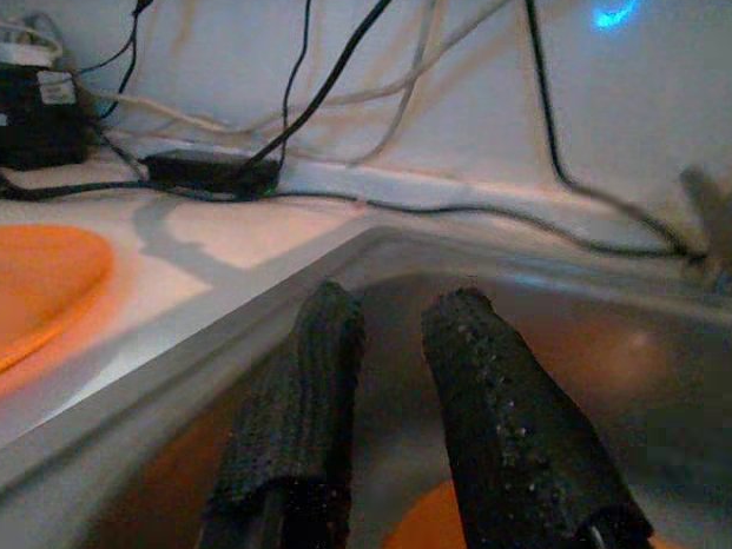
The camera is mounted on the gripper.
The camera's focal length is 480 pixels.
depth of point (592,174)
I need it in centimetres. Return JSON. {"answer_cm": 38.4}
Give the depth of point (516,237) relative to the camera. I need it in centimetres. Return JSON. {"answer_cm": 39.6}
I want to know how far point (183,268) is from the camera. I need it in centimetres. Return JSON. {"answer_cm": 31.1}
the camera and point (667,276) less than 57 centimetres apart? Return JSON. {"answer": true}
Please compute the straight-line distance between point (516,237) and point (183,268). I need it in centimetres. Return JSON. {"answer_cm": 26.4}
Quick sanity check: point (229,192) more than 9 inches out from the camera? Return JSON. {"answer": true}
